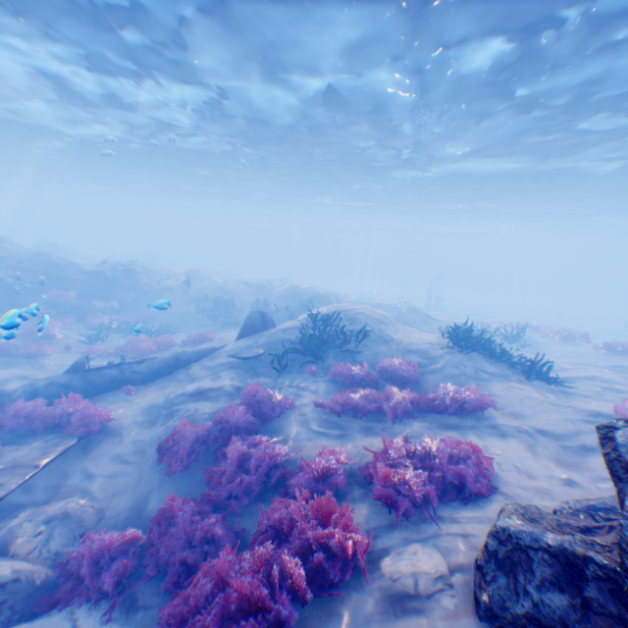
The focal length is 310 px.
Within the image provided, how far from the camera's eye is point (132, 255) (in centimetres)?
4266

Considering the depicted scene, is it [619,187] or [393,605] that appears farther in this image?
[619,187]

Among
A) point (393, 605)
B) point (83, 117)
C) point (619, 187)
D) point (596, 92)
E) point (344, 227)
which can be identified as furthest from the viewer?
point (344, 227)

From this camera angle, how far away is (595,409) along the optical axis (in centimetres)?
816

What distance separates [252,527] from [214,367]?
6.28 meters

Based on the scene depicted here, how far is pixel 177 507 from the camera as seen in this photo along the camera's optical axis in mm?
5801

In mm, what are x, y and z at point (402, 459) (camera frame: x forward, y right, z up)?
(5719, 1617, -2654)

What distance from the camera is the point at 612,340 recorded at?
1652 cm

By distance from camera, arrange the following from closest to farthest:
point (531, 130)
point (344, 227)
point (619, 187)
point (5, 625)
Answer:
point (5, 625) → point (531, 130) → point (619, 187) → point (344, 227)

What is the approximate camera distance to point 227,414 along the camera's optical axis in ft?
25.0

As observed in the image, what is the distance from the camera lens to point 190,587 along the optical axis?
14.5 feet

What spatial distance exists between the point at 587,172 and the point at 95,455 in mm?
32185

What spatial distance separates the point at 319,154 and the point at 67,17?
603 inches

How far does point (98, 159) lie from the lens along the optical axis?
29422mm

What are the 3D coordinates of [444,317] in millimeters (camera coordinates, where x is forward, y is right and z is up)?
(22000, 9109, -241)

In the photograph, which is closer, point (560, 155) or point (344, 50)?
point (344, 50)

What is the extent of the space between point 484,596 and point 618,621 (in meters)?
1.02

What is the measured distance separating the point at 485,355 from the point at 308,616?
961 centimetres

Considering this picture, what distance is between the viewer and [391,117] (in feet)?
53.7

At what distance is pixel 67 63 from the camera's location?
44.8 ft

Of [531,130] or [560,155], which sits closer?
[531,130]

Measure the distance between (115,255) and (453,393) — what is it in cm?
4472

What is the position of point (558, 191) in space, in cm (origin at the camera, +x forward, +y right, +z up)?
(2842, 2216, 1106)
